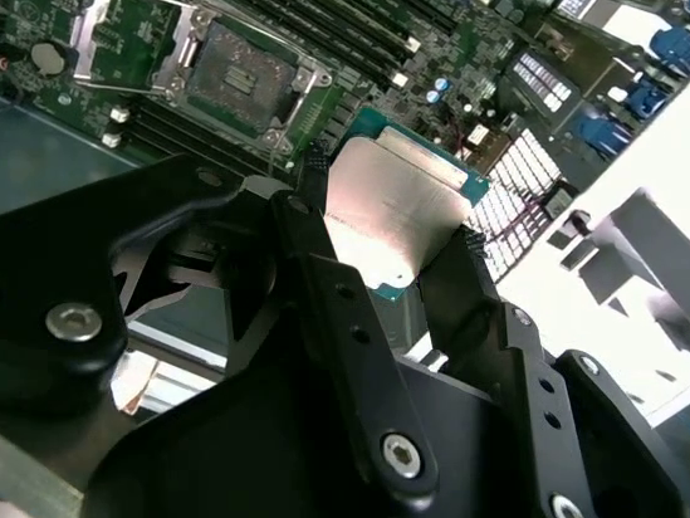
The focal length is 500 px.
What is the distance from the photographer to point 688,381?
0.496 meters

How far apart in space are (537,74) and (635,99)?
70 millimetres

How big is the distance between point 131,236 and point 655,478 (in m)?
0.098

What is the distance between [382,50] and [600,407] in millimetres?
263

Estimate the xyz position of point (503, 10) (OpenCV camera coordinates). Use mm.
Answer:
(77, -121, 238)

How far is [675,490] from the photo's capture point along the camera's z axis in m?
0.083

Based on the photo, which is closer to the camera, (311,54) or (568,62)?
(568,62)

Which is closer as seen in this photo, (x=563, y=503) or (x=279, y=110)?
(x=563, y=503)

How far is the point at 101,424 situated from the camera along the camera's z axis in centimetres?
6.4

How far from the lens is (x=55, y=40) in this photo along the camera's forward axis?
313 millimetres

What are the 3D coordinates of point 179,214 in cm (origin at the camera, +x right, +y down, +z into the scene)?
(-3.1, -0.8, 9.2)

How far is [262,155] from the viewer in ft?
1.156

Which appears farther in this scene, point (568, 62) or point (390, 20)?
point (390, 20)

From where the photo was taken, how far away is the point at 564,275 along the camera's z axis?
42.7 centimetres

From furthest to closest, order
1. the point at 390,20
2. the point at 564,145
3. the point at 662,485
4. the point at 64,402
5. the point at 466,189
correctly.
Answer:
the point at 390,20
the point at 564,145
the point at 466,189
the point at 662,485
the point at 64,402

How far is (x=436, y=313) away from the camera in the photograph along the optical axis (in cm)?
14.2

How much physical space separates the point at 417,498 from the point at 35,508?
0.046 meters

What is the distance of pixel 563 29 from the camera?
262 mm

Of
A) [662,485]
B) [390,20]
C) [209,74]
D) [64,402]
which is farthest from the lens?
[209,74]

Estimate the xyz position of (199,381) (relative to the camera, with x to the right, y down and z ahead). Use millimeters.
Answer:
(-151, 127, 521)

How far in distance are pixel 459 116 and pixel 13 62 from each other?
0.294 metres

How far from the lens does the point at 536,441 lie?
77 mm

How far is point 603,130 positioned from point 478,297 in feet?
0.433
